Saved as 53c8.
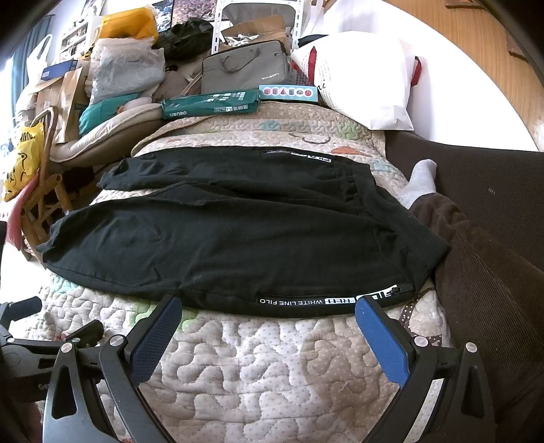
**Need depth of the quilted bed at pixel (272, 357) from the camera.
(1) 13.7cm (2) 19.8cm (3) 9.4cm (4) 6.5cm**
(1)

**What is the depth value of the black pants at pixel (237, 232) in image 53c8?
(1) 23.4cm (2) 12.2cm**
(1)

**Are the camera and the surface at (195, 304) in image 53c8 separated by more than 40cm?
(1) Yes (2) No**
(2)

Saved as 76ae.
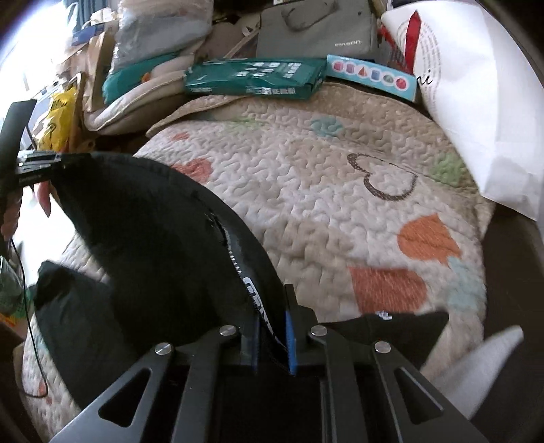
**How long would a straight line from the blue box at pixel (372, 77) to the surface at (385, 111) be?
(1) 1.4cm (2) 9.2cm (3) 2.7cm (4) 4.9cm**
(2)

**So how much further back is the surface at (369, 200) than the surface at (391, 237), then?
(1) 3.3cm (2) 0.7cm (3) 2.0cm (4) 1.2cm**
(1)

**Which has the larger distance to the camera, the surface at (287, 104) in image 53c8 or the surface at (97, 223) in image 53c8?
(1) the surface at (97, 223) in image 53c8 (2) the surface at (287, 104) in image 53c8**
(2)

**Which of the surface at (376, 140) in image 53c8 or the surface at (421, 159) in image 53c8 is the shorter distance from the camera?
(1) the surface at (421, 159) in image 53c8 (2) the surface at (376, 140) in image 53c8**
(1)

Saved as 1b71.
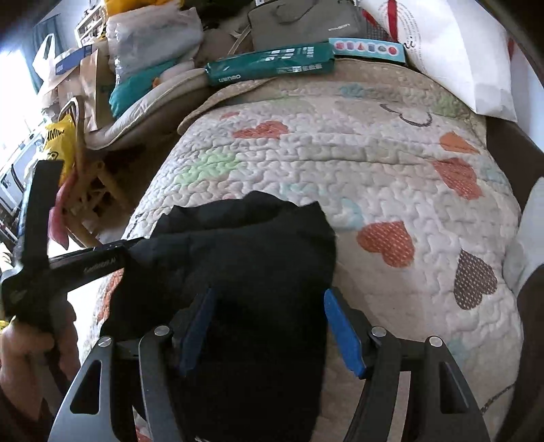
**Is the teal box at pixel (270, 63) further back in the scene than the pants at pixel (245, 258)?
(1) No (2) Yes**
(2)

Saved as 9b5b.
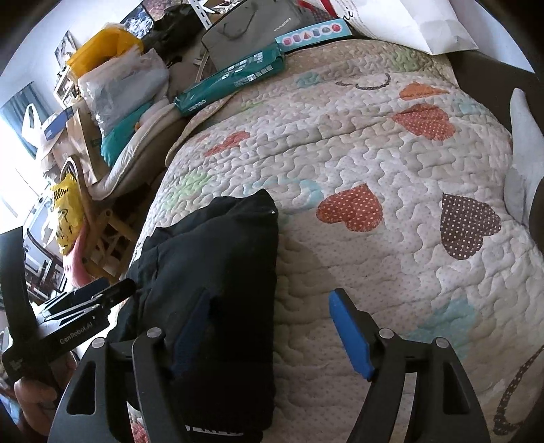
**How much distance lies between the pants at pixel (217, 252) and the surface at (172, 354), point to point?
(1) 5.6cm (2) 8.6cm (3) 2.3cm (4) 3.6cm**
(2)

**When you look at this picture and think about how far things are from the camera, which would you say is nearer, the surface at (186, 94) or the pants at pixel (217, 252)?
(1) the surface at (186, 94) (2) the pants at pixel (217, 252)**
(2)

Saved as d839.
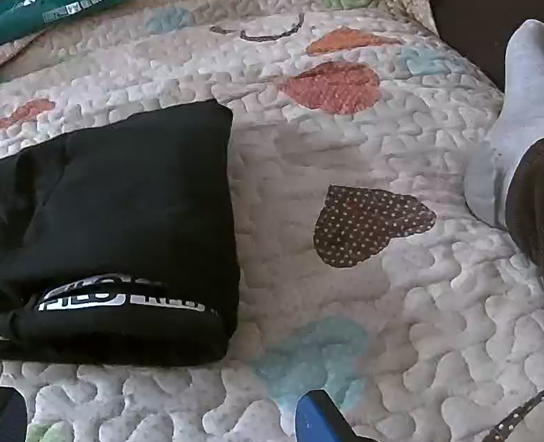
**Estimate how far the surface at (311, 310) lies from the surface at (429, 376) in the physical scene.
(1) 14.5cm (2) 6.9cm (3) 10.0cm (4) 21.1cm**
(2)

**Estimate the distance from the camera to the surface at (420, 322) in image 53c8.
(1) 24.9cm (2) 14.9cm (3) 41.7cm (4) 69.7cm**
(2)

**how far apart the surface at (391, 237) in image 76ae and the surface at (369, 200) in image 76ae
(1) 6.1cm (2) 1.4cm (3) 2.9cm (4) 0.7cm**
(1)

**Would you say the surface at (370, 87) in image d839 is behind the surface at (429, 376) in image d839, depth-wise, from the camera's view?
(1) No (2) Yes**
(2)

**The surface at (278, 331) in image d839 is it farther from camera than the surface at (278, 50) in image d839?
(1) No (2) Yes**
(1)

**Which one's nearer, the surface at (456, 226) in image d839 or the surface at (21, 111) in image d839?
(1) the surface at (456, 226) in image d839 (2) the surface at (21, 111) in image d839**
(1)

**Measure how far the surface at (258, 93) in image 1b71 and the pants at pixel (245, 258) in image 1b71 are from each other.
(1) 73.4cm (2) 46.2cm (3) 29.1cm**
(2)

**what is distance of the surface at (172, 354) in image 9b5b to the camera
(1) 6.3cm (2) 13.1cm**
(1)

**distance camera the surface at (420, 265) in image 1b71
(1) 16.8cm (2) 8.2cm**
(1)

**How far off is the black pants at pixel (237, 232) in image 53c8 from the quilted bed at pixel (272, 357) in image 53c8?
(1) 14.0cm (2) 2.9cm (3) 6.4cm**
(1)

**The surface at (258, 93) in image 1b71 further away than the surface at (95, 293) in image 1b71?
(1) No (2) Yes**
(2)

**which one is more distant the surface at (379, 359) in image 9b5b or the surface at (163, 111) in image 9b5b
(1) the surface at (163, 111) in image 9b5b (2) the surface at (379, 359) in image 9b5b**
(1)

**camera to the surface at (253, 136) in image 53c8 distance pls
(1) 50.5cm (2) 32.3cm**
(1)

